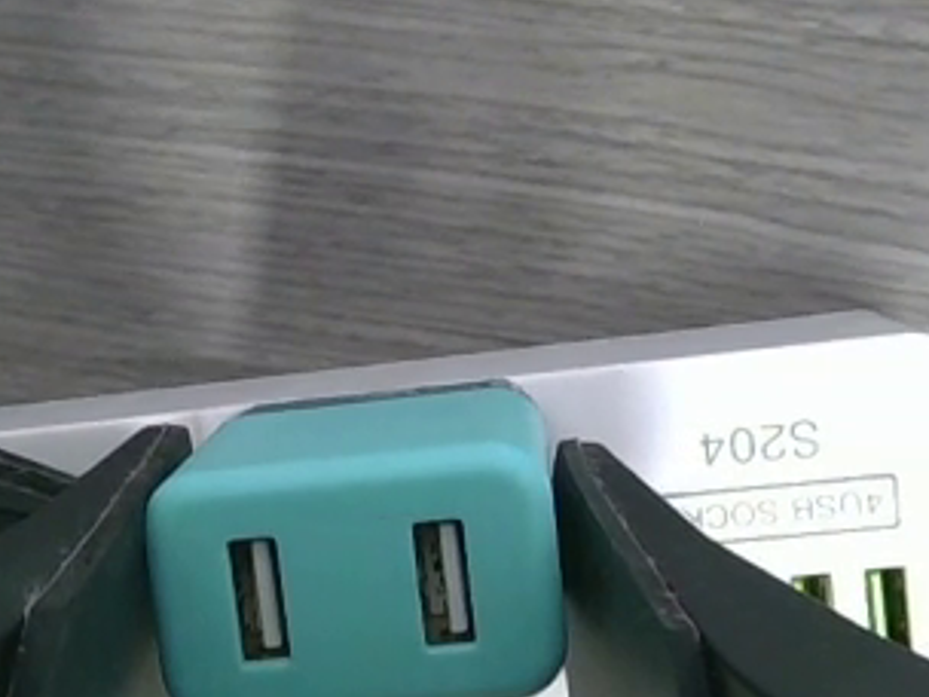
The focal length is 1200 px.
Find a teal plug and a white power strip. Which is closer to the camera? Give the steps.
Teal plug: at (356, 582), depth ≈ 11.3 cm
White power strip: at (851, 411), depth ≈ 15.1 cm
Depths: 11.3 < 15.1
Closer: teal plug
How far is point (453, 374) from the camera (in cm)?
17.2
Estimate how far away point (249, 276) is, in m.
0.190
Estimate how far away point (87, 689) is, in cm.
9.5
